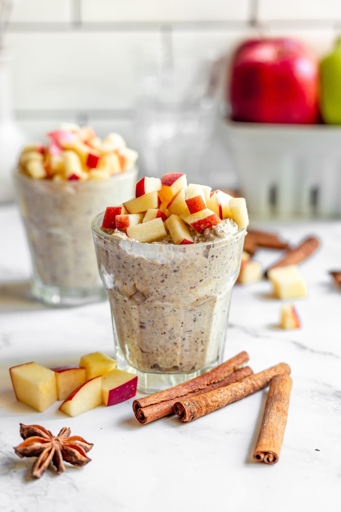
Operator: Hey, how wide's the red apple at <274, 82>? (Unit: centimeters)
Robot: 7.4cm.
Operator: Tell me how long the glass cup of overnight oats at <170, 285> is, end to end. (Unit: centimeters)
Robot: 11.3cm.
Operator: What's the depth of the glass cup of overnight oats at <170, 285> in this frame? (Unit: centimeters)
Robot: 44.9cm.
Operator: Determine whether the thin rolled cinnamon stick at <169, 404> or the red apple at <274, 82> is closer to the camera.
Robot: The thin rolled cinnamon stick.
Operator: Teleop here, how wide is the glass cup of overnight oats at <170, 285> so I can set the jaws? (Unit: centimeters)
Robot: 6.8cm.
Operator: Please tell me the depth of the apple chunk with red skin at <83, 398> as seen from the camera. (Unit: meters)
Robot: 0.456m.
